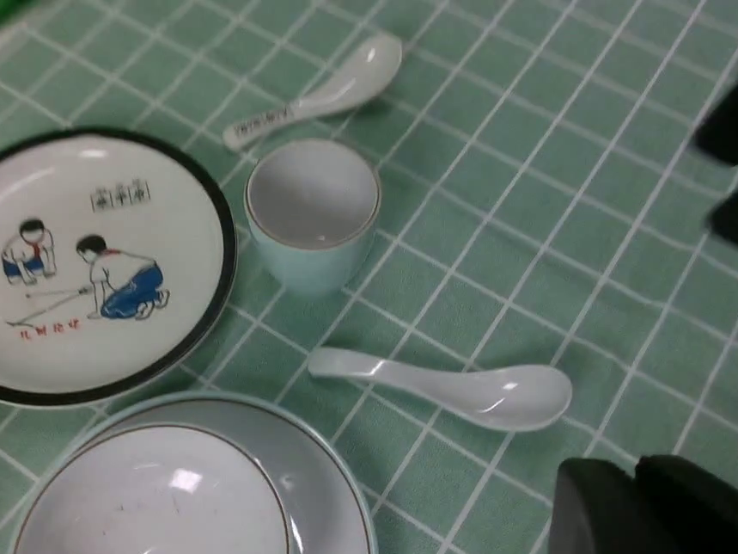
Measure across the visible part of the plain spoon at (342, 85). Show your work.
True size ≈ 11.0 cm
Opposite edges: (264, 135), (401, 49)
Size in the image = √((401 − 264)² + (135 − 49)²) = 162 px
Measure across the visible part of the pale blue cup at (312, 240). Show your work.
True size ≈ 9.3 cm
Opposite edges: (312, 139), (312, 296)
Size in the image = 296 − 139 = 157 px
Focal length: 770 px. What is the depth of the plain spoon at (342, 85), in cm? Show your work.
Distance from the camera = focal length × true size ÷ size in the image = 770 × 11.0 ÷ 162 = 52.3 cm
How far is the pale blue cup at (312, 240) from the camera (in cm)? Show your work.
Distance from the camera = focal length × true size ÷ size in the image = 770 × 9.3 ÷ 157 = 45.6 cm
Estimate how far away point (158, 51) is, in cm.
56.7
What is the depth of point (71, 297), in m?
0.465
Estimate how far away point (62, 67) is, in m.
0.560
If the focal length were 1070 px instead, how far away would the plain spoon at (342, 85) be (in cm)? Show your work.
Distance from the camera = focal length × true size ÷ size in the image = 1070 × 11.0 ÷ 162 = 72.7 cm
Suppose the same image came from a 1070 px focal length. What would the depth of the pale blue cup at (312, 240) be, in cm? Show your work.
Distance from the camera = focal length × true size ÷ size in the image = 1070 × 9.3 ÷ 157 = 63.4 cm
